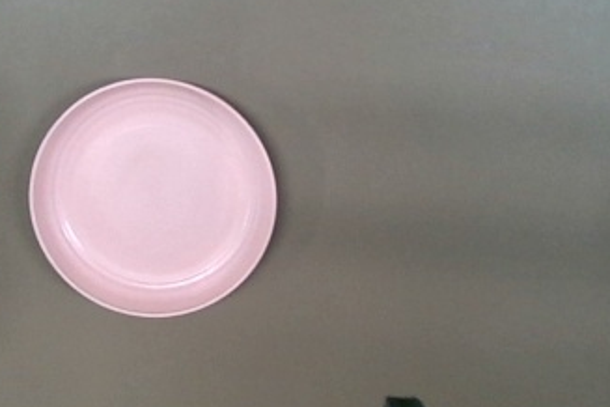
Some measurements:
Question: Based on the image, is the pink plate @ x=155, y=187 less than 0.08 metres across?
A. Yes
B. No
Answer: B

Question: Right or left: which way would the pink plate @ x=155, y=187 need to move to be horizontally centred in the frame?
A. right
B. left
Answer: A

